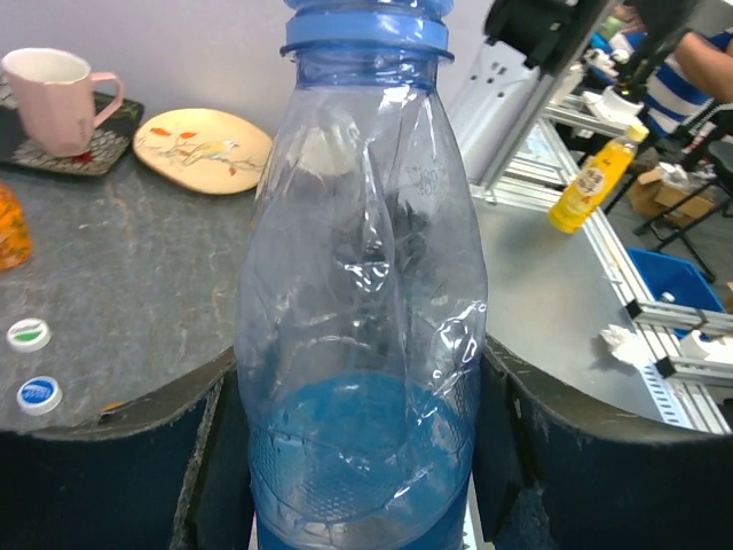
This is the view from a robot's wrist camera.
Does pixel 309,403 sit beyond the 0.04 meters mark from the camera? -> Yes
